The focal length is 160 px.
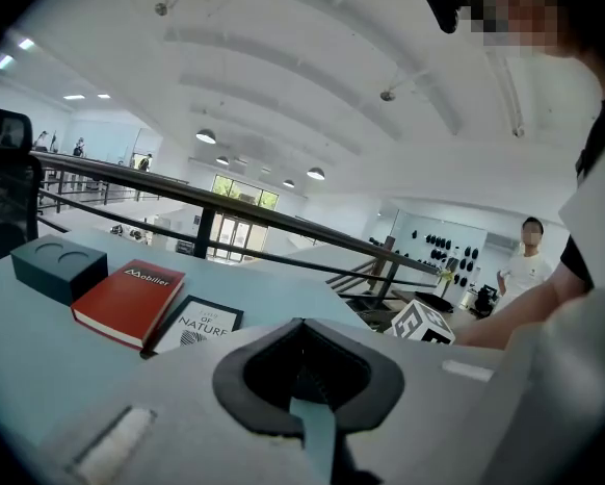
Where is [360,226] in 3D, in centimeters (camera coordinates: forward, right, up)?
(432.9, 164.5, 46.1)

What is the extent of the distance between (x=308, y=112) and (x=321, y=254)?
3.478 metres

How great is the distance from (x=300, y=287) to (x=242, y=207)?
1.484 ft

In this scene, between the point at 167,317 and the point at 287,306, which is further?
the point at 287,306

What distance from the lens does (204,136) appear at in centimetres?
288.5

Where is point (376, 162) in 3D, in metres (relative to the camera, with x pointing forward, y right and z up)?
(4.302, 2.296, 2.451)

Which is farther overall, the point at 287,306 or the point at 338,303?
the point at 338,303

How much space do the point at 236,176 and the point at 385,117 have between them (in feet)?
18.019

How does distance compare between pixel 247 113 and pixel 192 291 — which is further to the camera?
pixel 247 113

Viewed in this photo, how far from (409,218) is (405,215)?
15.8 cm

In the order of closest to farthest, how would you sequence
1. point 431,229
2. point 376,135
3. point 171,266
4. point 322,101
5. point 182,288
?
point 182,288
point 171,266
point 322,101
point 376,135
point 431,229

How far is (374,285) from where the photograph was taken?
3391 mm

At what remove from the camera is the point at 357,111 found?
277.6cm

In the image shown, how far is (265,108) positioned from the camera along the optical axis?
10.831 feet

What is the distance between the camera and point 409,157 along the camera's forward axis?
130.58 inches

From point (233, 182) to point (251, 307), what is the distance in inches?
260.06

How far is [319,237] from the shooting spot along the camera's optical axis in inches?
34.52

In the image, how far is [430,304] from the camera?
112.9 centimetres

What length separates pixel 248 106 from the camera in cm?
325.9

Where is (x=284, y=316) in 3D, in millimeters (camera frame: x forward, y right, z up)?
(435, -53, -220)

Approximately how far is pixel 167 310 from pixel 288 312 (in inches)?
12.96

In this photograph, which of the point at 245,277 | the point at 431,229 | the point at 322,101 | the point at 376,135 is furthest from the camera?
the point at 431,229

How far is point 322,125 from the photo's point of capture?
3.576m
